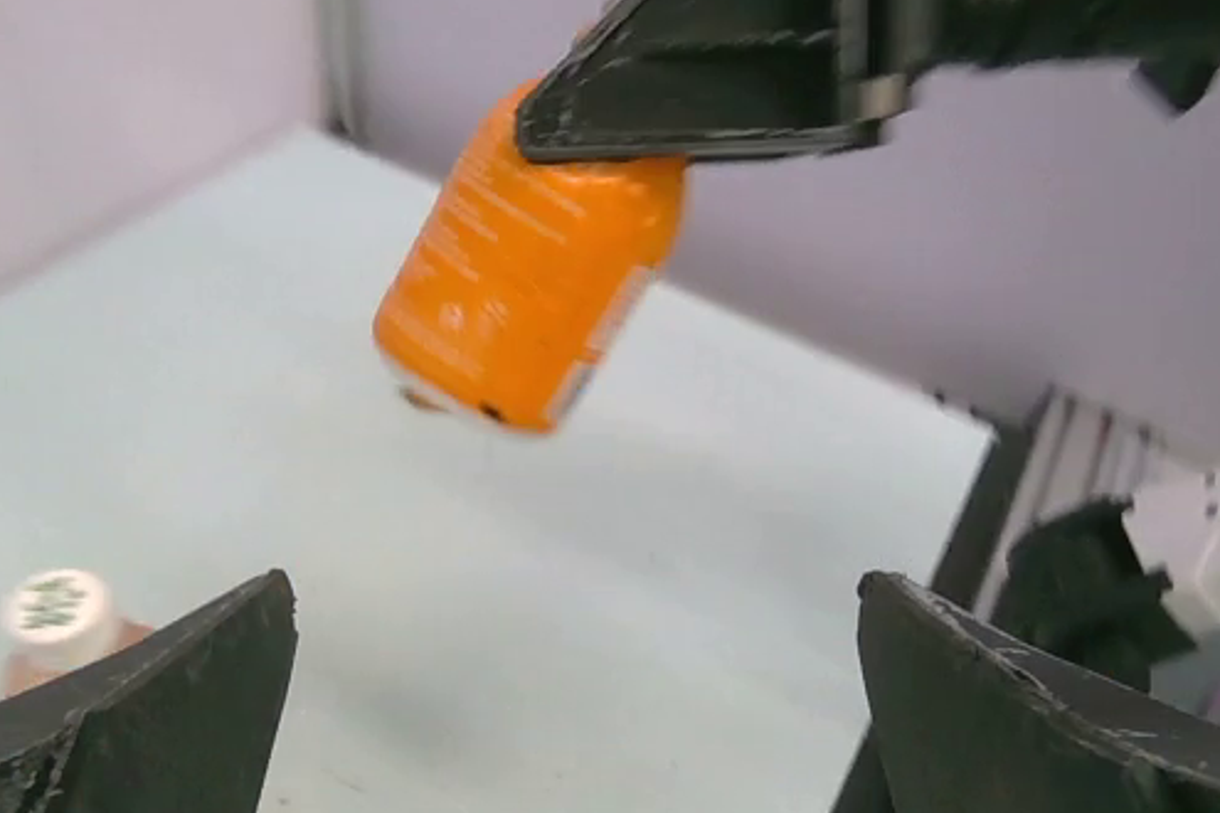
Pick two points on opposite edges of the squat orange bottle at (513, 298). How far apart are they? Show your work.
Actual span ≈ 7.4 cm
Endpoints: (456, 407), (585, 163)
Span in the image = sqrt((585 - 456)^2 + (407 - 163)^2) = 276 px
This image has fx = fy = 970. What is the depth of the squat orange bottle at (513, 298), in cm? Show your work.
Distance = focal length * actual span / span in the image = 970 * 7.4 / 276 = 26.0 cm
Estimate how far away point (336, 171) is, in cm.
89.8
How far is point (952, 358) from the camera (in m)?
0.817
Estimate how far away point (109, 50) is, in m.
0.741
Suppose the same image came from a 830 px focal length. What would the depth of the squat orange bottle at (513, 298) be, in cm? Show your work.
Distance = focal length * actual span / span in the image = 830 * 7.4 / 276 = 22.3 cm
